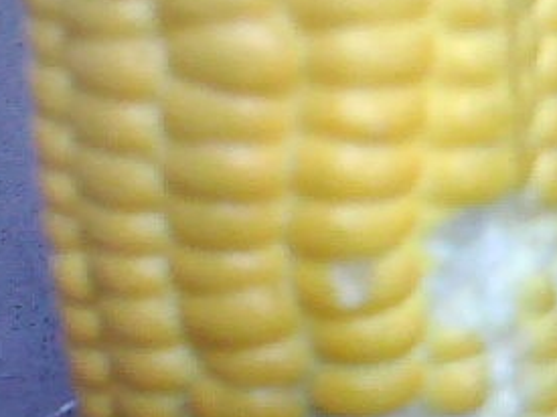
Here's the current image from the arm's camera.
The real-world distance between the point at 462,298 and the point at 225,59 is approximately 1 inch.
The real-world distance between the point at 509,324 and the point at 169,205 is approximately 1 inch.
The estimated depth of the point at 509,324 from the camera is 3 inches.
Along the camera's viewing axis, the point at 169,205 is 3 inches out.
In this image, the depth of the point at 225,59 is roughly 3 inches.
